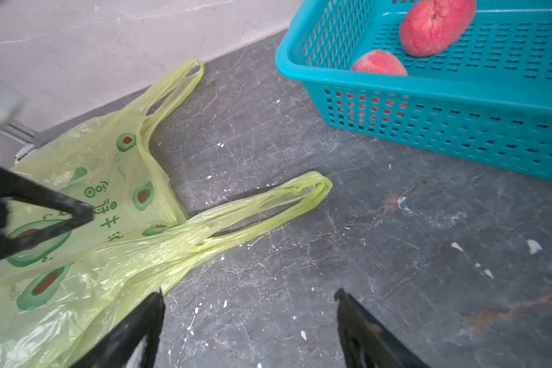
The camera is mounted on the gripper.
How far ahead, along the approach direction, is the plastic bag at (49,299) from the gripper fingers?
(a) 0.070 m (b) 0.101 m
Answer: a
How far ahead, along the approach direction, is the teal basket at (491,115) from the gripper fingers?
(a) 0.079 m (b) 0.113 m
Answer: a
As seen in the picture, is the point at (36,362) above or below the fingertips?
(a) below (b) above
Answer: a
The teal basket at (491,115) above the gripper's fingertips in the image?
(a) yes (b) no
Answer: a
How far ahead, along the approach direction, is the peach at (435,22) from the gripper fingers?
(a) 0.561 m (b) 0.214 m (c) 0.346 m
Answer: b
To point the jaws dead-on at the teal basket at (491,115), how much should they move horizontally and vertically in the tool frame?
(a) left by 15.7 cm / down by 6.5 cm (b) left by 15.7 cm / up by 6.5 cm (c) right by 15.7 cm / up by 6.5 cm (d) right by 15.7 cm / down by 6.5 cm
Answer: c
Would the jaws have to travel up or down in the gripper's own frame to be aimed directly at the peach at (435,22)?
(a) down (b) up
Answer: b
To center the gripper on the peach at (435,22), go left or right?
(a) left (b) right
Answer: b
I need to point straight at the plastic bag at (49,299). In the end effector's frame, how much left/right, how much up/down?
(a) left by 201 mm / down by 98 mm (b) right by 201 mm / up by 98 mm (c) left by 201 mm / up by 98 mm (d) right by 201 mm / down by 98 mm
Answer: a
